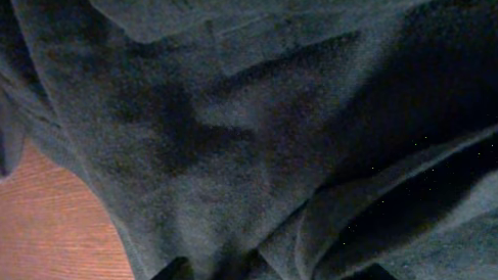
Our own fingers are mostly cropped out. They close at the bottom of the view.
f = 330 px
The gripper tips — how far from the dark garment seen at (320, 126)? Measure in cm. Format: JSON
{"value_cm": 4.4}

